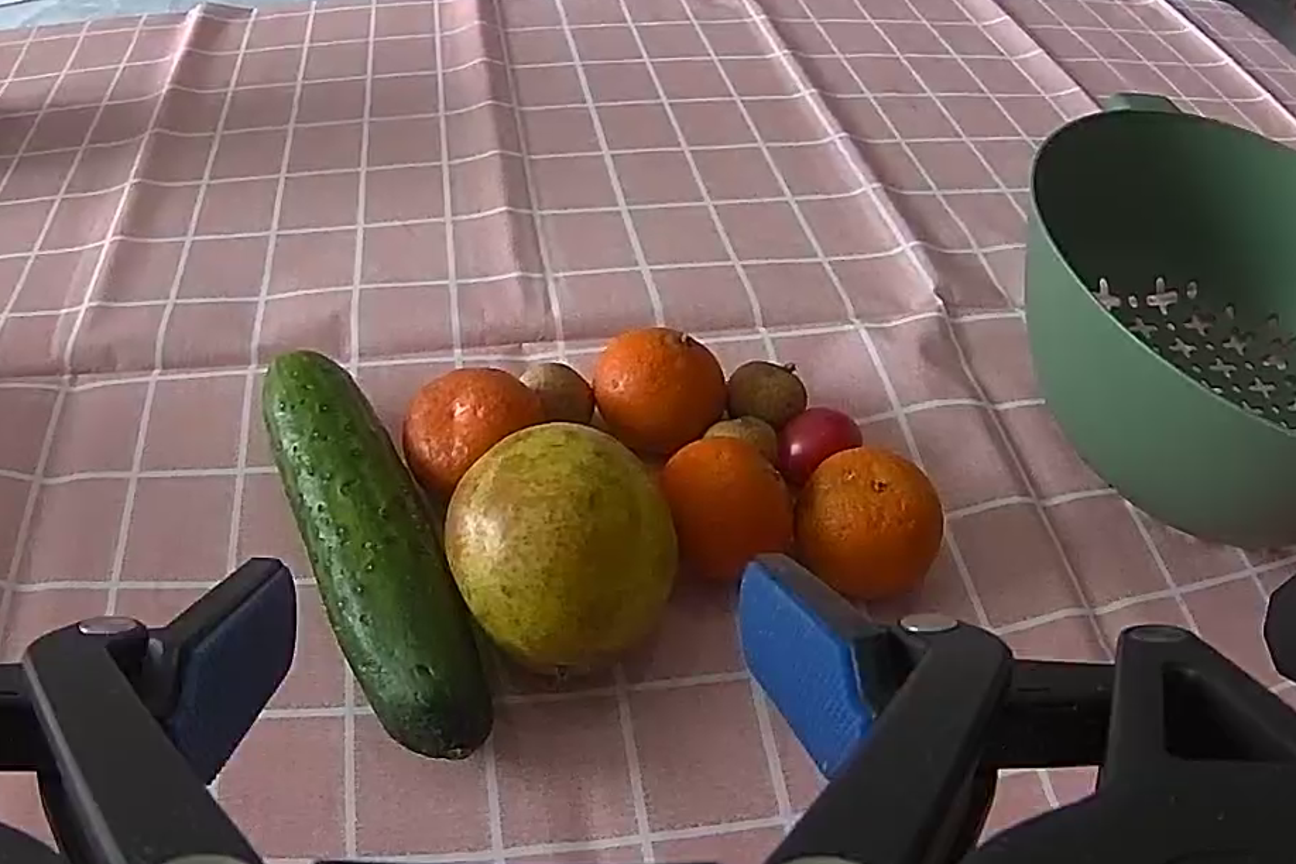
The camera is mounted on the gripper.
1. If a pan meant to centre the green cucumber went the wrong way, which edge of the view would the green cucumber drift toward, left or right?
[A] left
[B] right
A
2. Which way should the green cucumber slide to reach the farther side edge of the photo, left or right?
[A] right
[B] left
A
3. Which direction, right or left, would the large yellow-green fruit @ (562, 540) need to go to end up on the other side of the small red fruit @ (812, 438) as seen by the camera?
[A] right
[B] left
A
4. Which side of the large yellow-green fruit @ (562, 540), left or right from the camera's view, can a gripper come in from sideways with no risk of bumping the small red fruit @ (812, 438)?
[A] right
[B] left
B
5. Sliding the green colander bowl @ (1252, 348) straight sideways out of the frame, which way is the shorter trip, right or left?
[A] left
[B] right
B
